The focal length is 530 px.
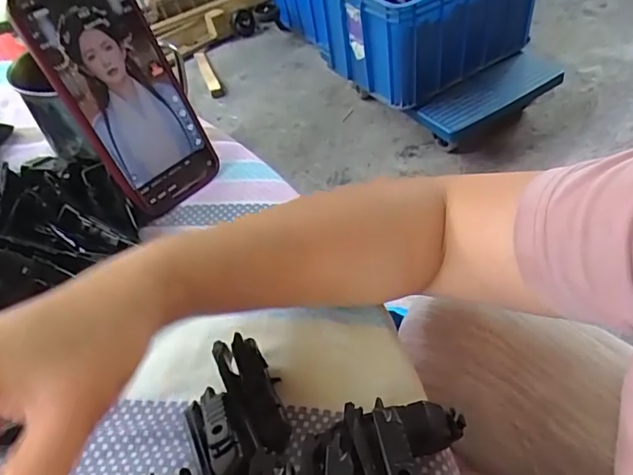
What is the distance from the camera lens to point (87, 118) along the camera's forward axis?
37.3 centimetres

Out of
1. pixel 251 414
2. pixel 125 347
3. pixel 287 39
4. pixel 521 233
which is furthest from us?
pixel 287 39

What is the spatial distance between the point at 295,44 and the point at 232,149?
2.15m

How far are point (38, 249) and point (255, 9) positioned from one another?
2457 millimetres

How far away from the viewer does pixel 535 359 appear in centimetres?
36.7

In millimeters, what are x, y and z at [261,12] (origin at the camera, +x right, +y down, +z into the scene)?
(-248, -1039, 2549)

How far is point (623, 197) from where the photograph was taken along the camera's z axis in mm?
248

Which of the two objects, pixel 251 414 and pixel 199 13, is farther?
pixel 199 13

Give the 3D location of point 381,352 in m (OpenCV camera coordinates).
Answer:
(0.038, 0.068, 0.305)

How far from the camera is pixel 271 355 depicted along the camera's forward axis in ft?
1.01

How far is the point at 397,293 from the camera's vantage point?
31.9cm

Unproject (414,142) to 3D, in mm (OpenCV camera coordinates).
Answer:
(336, -320, 1798)

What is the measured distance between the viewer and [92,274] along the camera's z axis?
221 mm

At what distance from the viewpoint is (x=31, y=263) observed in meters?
0.34

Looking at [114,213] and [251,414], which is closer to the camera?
[251,414]

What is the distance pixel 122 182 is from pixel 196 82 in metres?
1.86

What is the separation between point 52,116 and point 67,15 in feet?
0.26

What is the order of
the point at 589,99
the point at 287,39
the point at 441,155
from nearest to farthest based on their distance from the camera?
the point at 441,155
the point at 589,99
the point at 287,39

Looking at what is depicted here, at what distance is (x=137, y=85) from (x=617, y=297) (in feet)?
1.10

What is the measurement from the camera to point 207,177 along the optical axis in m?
0.43

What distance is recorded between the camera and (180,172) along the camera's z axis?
0.42 metres

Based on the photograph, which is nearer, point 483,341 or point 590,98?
point 483,341

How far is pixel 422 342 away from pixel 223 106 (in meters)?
1.90
